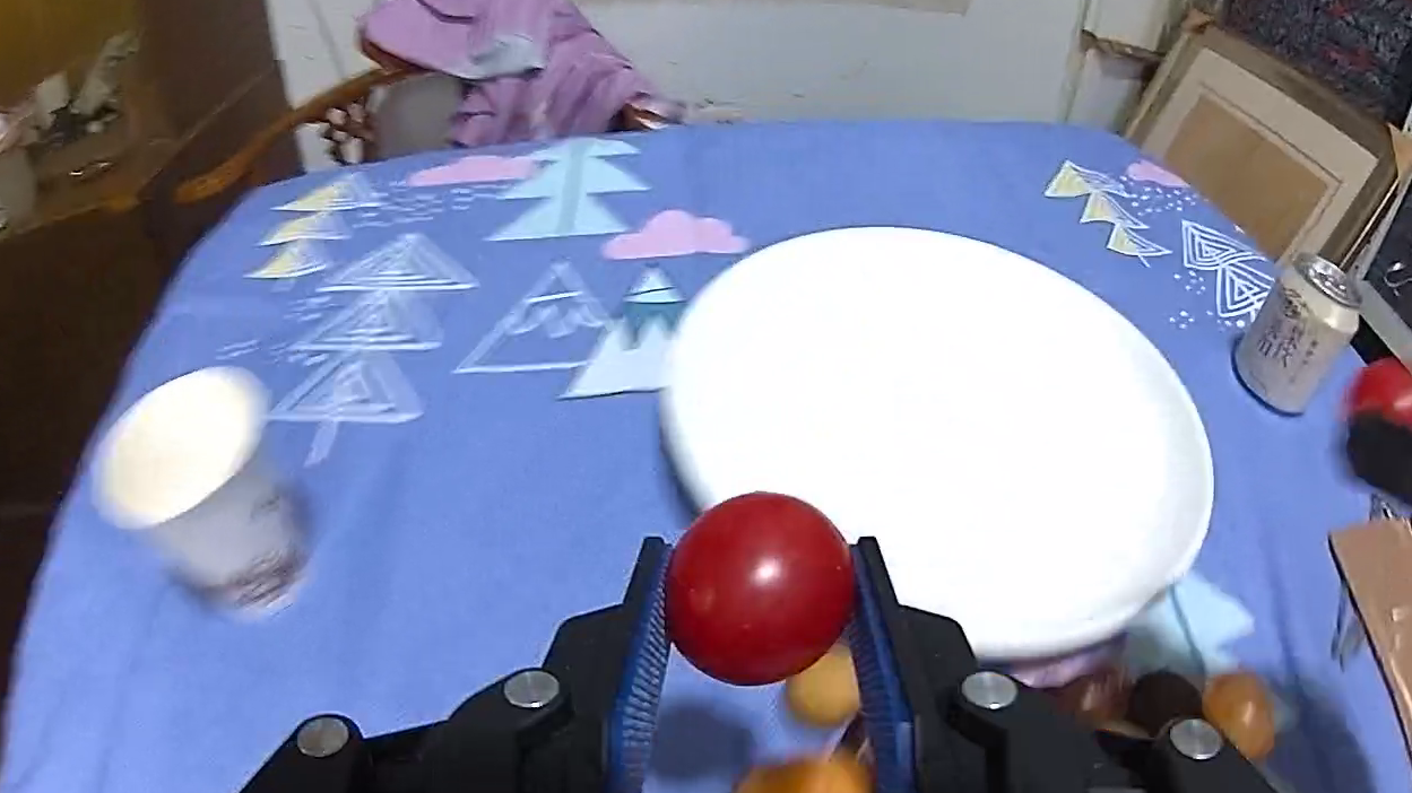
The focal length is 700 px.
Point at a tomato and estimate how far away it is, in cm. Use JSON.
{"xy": [758, 574], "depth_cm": 10.1}
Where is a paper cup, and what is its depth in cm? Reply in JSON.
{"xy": [187, 478], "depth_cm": 17.9}
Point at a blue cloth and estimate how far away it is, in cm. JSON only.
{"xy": [418, 310], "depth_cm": 36.8}
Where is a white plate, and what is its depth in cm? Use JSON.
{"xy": [940, 391], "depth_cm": 33.9}
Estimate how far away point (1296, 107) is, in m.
0.944
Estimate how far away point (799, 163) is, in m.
0.503
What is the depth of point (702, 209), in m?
0.450
